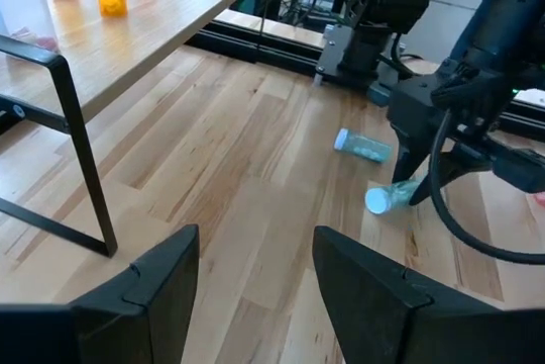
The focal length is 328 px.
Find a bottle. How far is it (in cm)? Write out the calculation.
Pixel: (389, 195)
Edges: (366, 202), (413, 192)
Apparent size = sqrt((413 - 366)**2 + (202 - 192)**2) = 48 px
Real size ~ 4.9 cm
Depth = focal length * real size / apparent size = 328 * 4.9 / 48 = 33.5 cm
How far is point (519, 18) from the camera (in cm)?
23.3
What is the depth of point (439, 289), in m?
0.065
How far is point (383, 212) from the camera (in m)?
0.346
